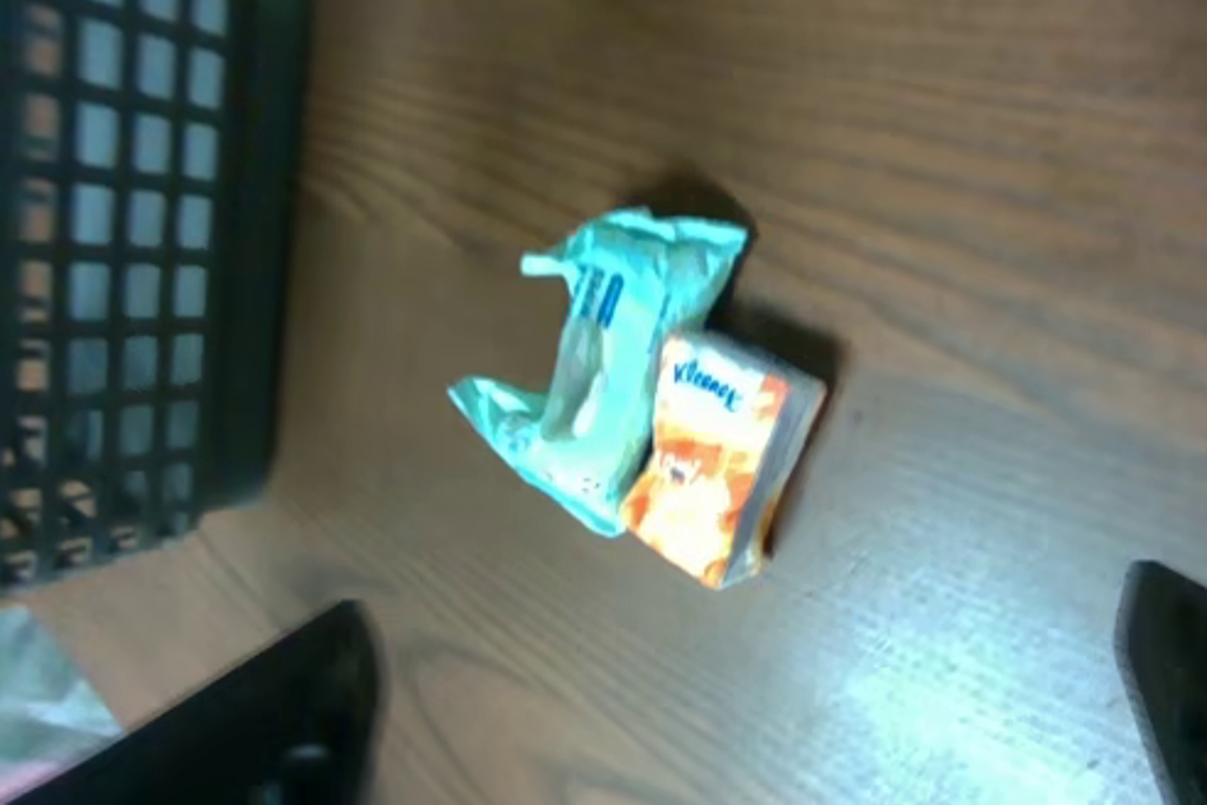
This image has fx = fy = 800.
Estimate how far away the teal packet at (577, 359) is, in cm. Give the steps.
True size ~ 10.6 cm
Edges: (527, 479), (642, 210)
Size in pixels = sqrt((642 - 527)**2 + (479 - 210)**2) = 293 px
Distance = focal length * true size / size in pixels = 800 * 10.6 / 293 = 28.9 cm
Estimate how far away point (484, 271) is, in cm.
36.3
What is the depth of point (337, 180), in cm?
42.8
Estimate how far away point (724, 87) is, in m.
0.286
